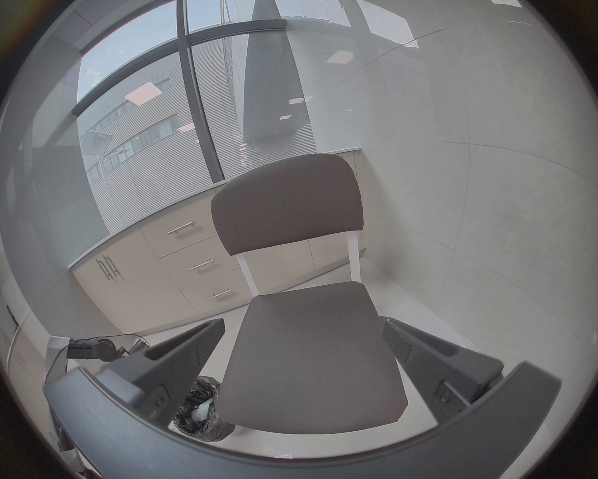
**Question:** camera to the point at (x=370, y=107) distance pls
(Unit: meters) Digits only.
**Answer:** 0.598

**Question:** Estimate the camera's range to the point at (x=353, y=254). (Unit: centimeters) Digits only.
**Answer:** 45.7

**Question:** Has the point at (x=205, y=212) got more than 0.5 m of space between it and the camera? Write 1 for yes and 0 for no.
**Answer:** 1

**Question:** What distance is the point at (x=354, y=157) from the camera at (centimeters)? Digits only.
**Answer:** 82.1

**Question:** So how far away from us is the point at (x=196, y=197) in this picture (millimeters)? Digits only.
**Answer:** 653

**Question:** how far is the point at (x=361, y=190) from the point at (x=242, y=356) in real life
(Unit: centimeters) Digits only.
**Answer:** 98.1

